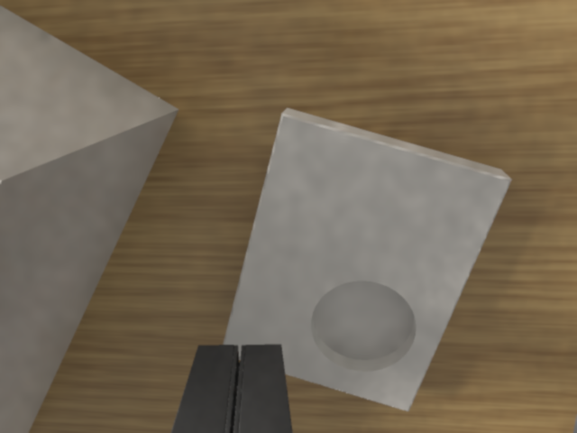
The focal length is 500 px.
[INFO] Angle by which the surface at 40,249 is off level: 90 deg
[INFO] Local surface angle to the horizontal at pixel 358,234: 0 deg
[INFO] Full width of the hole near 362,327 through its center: 3 cm
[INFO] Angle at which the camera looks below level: 69 deg
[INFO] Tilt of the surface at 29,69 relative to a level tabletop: 90 deg
